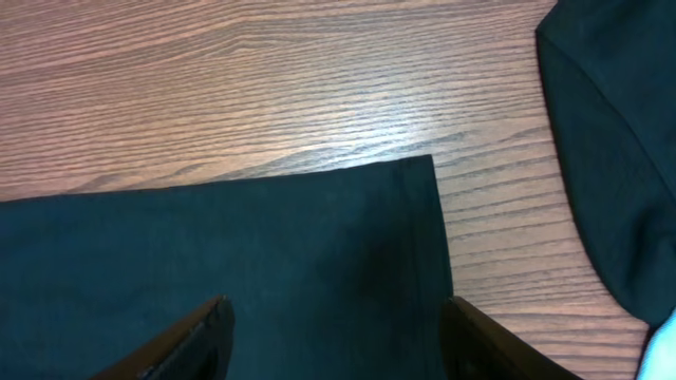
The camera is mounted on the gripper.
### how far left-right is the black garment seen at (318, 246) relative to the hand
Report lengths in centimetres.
Something like 1.2 cm left.

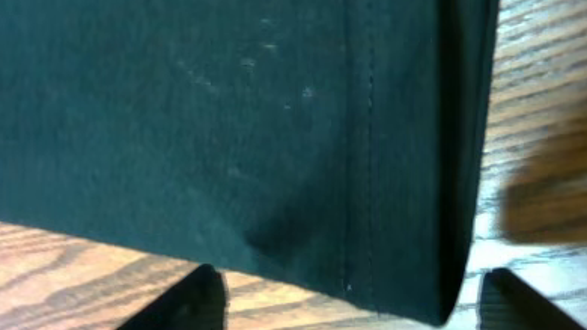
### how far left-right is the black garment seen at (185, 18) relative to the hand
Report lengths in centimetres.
Something like 3.6 cm left.

